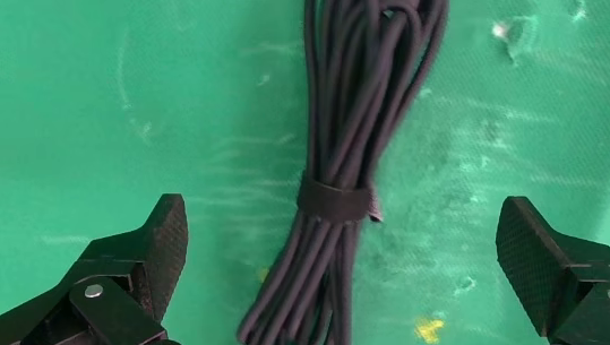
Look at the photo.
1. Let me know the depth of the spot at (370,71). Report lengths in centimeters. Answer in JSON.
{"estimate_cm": 14.5}
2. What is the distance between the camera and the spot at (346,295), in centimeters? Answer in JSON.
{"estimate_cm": 16.9}
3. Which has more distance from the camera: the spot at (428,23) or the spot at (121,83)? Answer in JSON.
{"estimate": "spot at (121,83)"}
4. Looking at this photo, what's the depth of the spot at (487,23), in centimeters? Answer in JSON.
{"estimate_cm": 16.1}
